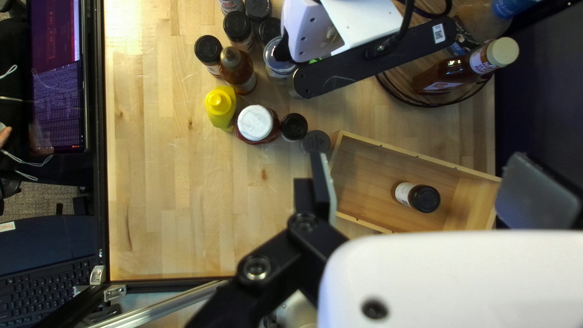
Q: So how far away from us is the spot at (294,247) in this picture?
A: 0.111 metres, roughly.
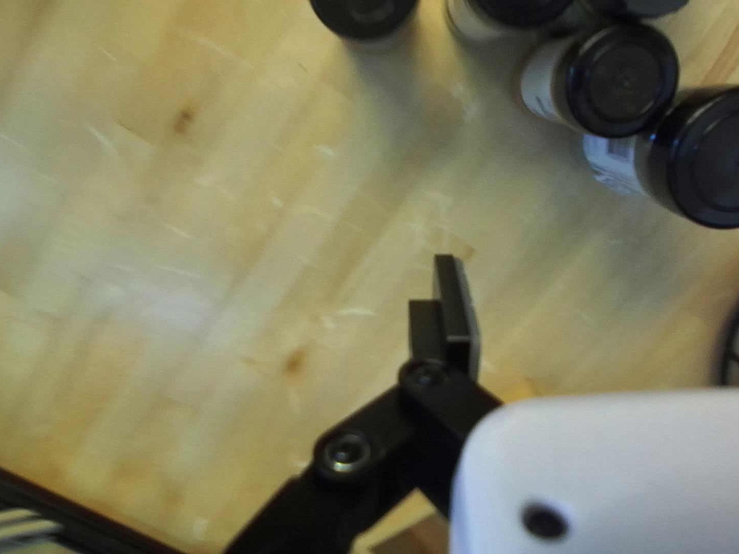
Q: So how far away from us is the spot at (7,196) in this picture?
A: 0.342 metres, roughly.
